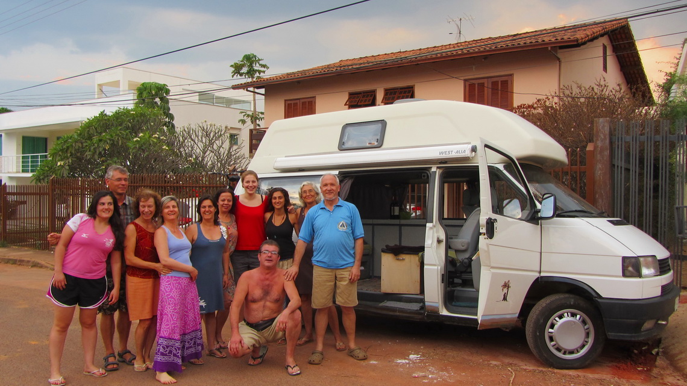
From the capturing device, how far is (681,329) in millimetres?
6078

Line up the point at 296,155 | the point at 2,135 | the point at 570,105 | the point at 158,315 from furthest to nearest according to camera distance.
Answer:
the point at 2,135 > the point at 570,105 > the point at 296,155 > the point at 158,315

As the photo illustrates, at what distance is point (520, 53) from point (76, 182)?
11978mm

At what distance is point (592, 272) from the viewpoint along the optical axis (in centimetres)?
495

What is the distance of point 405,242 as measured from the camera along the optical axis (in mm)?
7469

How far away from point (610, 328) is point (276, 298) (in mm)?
3039

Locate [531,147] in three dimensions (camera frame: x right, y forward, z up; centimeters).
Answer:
(192, 559, 47)

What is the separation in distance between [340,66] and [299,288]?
43.0 ft

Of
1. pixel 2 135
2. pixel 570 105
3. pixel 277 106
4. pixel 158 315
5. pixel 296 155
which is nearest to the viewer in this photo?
pixel 158 315

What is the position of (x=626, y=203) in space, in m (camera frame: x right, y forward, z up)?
(4.30, 8.30, -0.16)

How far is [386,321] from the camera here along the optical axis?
729 cm

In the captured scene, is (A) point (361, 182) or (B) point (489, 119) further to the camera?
(A) point (361, 182)

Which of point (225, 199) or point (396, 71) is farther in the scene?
point (396, 71)

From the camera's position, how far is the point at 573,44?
13922mm

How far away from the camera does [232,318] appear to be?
4.85m

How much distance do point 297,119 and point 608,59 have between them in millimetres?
14949

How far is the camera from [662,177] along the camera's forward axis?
768 cm

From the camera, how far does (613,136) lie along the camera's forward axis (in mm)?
7867

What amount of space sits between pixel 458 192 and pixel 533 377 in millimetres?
4172

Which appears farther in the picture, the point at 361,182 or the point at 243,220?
the point at 361,182

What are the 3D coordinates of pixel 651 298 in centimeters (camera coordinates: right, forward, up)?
(272, 483, -94)

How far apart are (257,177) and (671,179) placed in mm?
6686

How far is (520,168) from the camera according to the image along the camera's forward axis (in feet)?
17.9
